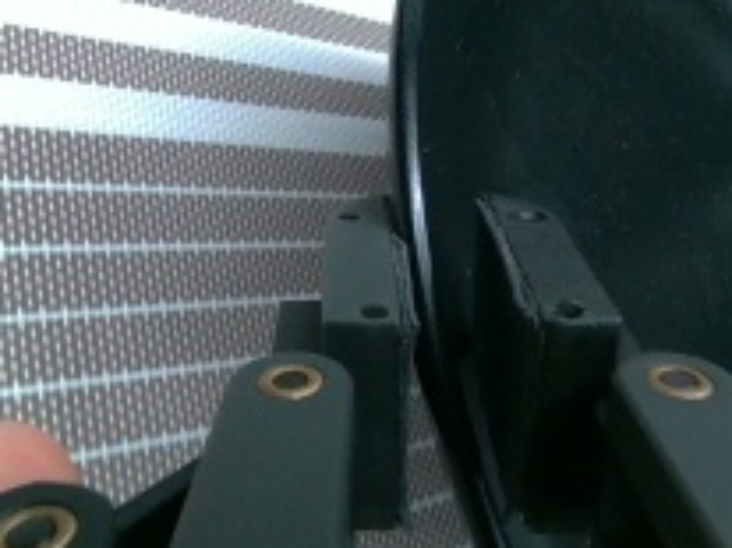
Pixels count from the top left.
Report the depth value at the point at (65, 210). (in cm) Digits only. 14.9
How far does the plate at (659, 114) lie from the point of view of this shot (cm)? Digits only. 19.2
how far away is the point at (638, 5) from the camera in this shot
(in cm) Digits only. 19.5
How much extra distance from the camera does the point at (571, 15) have compared with the point at (288, 376) (cm)? Digits only. 10.9
Depth estimate for the point at (90, 30), please. (in cm) Digits only. 16.4
